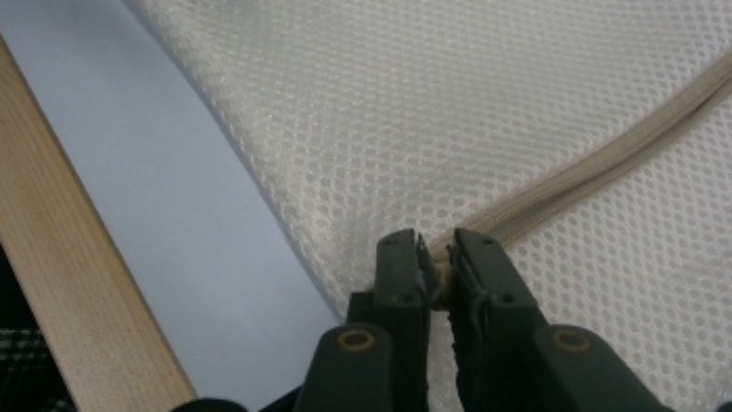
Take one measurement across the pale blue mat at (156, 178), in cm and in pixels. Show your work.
True size ≈ 4.4 cm
Edge pixels: (101, 212), (225, 138)
Size in pixels = √((225 - 101)² + (212 - 138)²) = 144 px
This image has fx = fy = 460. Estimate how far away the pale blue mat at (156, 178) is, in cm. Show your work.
Depth = focal length × true size / size in pixels = 460 × 4.4 / 144 = 14.1 cm
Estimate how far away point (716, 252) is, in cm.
11.4
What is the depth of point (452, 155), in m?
0.125
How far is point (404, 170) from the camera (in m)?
0.121
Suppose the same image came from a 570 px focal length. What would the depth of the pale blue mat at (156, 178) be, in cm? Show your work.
Depth = focal length × true size / size in pixels = 570 × 4.4 / 144 = 17.4 cm
